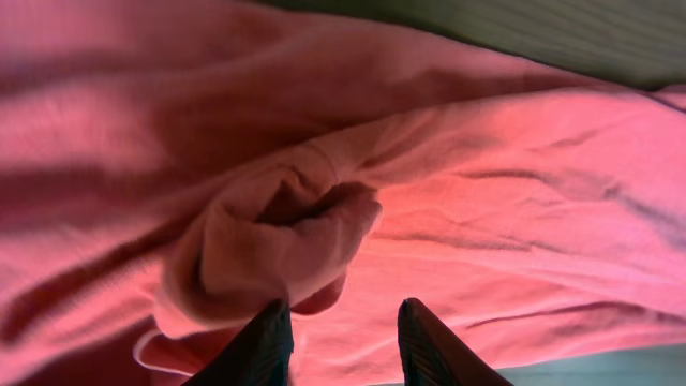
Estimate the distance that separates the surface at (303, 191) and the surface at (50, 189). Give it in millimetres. 92
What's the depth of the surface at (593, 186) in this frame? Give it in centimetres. 18.6
